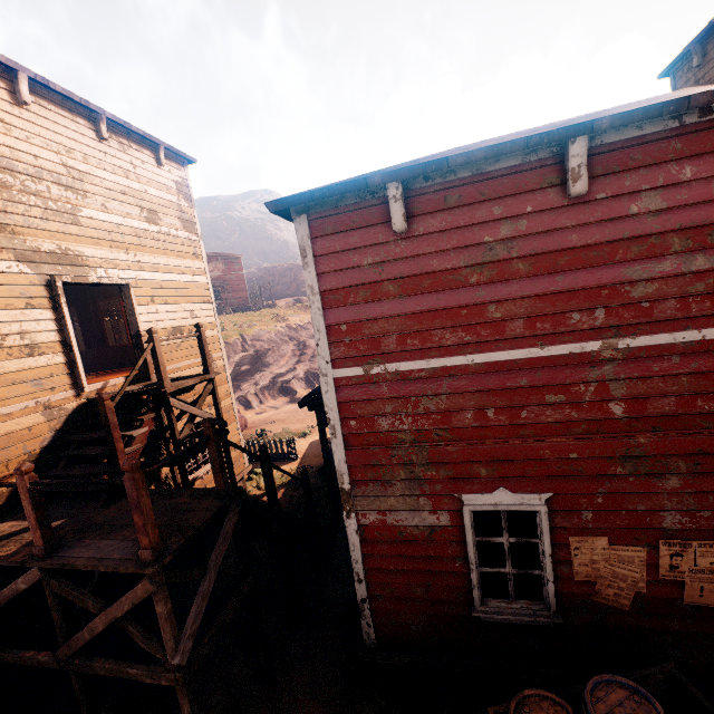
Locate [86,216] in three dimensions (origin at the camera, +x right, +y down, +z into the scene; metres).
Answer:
(-5.87, -3.04, 7.75)

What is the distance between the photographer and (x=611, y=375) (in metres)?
3.79

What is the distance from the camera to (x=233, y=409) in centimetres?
1200

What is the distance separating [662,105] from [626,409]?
2.86 metres

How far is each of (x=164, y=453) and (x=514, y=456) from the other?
8.39 metres

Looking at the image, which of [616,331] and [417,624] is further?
[417,624]

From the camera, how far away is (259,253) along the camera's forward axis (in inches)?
2805

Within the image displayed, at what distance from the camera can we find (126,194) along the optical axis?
8820 millimetres

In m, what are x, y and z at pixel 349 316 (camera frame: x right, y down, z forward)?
(-0.09, -0.50, 4.38)

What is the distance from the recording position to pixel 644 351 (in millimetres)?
3680

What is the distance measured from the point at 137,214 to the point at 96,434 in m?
5.72

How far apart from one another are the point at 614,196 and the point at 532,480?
3133 mm

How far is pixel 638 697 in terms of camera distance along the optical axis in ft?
10.5

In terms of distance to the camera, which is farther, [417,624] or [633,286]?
[417,624]

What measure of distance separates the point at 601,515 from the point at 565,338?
2089mm

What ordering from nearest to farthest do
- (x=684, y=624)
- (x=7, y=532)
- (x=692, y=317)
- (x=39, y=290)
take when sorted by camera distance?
(x=692, y=317) < (x=684, y=624) < (x=7, y=532) < (x=39, y=290)

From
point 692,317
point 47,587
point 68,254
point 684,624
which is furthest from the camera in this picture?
point 68,254

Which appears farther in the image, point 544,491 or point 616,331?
point 544,491

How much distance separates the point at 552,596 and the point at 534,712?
1356mm

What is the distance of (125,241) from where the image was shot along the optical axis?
28.3 ft

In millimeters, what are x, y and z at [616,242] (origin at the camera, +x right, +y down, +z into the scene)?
(2611, -1151, 3594)

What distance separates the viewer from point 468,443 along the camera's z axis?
169 inches

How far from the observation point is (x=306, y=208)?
426 centimetres
